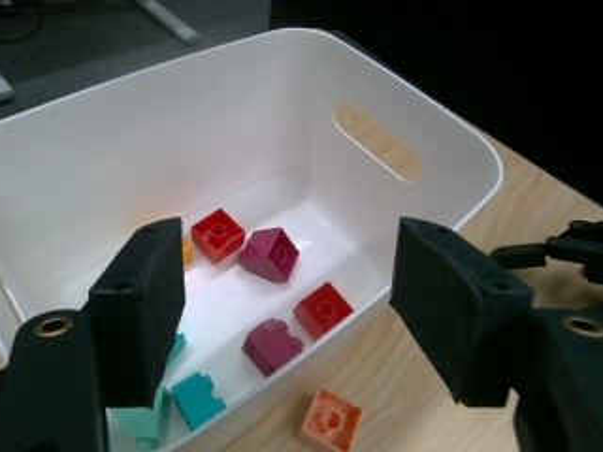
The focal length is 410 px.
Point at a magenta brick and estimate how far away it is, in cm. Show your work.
Pixel: (270, 255)
Opposite edges: (259, 276), (282, 230)
Size in pixels = √((282 - 259)² + (276 - 230)²) = 51 px
Physical size ≈ 4.0 cm
Distance from the camera = focal length · physical size / size in pixels = 410 · 4.0 / 51 = 32.2 cm
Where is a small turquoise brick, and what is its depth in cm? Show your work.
Pixel: (200, 405)
Opposite edges: (179, 409), (212, 391)
Size in pixels = √((212 - 179)² + (409 - 391)²) = 38 px
Physical size ≈ 2.2 cm
Distance from the camera = focal length · physical size / size in pixels = 410 · 2.2 / 38 = 23.7 cm
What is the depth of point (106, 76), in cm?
148.3
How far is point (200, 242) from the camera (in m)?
0.323
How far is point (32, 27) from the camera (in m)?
1.626
